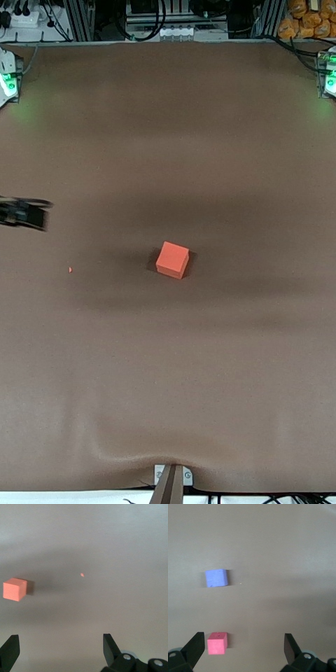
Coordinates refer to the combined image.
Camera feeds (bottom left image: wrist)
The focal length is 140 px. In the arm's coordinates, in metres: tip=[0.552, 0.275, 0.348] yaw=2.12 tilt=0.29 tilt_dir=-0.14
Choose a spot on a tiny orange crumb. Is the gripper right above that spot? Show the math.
Tiny orange crumb: at (82, 575)
Going straight down, the gripper lands at: (86, 567)
Error right in the image ~ -0.013 m
Error up in the image ~ -0.027 m
Image right, in the arm's axes = (cos(yaw), sin(yaw)) = (cos(2.12), sin(2.12)) = (-0.522, 0.853)
Image up, in the arm's axes = (-sin(yaw), cos(yaw)) = (-0.853, -0.522)
Move = error right * image right + error up * image up = -0.013 * (-0.522, 0.853) + (-0.027) * (-0.853, -0.522) = (0.030, 0.003) m
Target = tip + move = (0.552, 0.275) + (0.030, 0.003) = (0.582, 0.278) m
Distance to move = sqrt(0.030**2 + 0.003**2) = 0.030 m
Lined up (within 0.02 m)? 0.030 >= 0.02, so no
